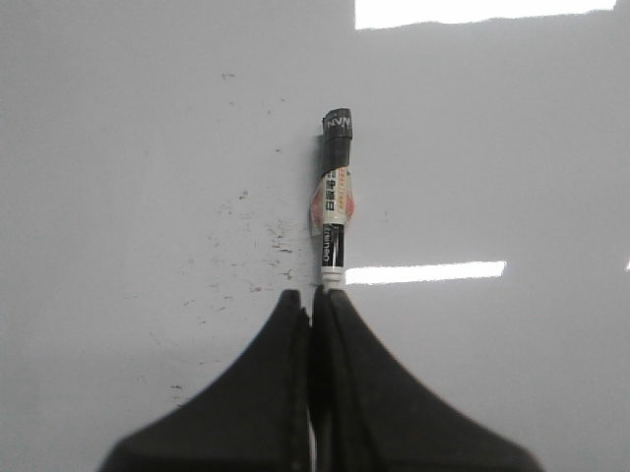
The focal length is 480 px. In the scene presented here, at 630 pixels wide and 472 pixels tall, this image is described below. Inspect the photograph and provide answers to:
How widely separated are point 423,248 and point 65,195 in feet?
0.84

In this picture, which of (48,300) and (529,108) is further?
(529,108)

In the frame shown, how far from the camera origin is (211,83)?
1.181 ft

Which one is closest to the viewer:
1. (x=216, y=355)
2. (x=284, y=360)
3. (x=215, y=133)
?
(x=284, y=360)

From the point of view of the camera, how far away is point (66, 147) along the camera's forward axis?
0.35m

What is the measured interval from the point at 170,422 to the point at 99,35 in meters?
0.37

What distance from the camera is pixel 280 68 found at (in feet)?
1.19

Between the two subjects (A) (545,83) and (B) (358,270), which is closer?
(B) (358,270)

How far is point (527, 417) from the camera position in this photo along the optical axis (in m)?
0.32

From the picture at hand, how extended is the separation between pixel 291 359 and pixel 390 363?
18 mm

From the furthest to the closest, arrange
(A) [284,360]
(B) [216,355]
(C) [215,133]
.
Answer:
1. (C) [215,133]
2. (B) [216,355]
3. (A) [284,360]

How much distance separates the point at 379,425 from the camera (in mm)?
64

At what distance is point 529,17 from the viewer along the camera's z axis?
14.56 inches

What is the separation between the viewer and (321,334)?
0.357 feet

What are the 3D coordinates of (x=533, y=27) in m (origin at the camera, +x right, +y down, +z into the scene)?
(0.164, -0.142, 0.368)

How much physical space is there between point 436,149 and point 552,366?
16.6 centimetres

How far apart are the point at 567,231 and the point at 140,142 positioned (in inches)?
12.21

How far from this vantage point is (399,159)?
350 mm

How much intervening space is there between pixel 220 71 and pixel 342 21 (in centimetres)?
10.0

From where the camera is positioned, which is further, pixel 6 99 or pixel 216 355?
pixel 6 99

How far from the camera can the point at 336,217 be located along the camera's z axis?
316 mm

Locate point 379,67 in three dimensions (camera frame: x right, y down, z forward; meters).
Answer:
(0.048, -0.110, 0.363)

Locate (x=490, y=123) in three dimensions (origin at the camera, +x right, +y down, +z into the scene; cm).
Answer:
(12.8, -6.6, 35.4)
